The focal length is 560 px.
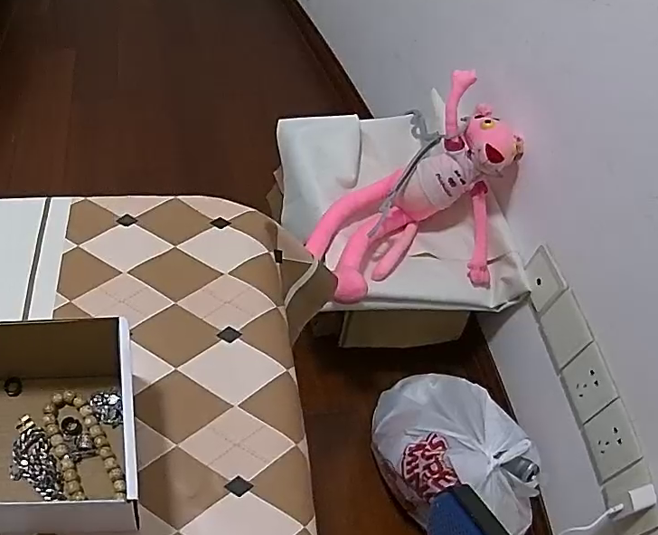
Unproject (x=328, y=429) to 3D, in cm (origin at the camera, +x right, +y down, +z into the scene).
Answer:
(0.4, 25.9, 87.6)

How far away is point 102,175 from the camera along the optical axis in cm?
116.1

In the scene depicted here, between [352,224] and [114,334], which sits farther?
[352,224]

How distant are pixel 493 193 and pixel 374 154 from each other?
24.0 cm

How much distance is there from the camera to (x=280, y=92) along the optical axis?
154.2 centimetres

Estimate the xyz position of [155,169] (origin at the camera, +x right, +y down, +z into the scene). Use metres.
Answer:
(-0.386, -0.227, 1.210)

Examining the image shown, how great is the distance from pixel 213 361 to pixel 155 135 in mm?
1026

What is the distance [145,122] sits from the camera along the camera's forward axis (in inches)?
51.80

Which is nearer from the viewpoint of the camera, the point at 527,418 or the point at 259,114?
the point at 527,418

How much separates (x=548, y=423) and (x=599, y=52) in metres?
0.546

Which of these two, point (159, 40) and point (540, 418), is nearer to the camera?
point (540, 418)

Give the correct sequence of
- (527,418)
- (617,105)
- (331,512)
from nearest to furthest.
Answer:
1. (617,105)
2. (331,512)
3. (527,418)

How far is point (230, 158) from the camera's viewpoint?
1.295 meters

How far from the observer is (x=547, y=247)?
82.0 cm

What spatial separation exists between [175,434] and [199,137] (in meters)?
1.078

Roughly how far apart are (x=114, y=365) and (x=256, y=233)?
0.189 meters

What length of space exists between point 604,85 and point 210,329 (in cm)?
62.0

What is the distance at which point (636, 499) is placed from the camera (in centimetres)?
56.9

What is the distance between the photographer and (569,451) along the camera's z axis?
75.7cm

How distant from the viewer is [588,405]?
724 mm

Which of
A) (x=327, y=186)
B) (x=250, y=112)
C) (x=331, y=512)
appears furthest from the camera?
(x=250, y=112)

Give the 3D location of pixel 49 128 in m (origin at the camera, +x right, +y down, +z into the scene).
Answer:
(-0.670, -0.361, 1.226)

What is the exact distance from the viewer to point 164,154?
4.107 feet
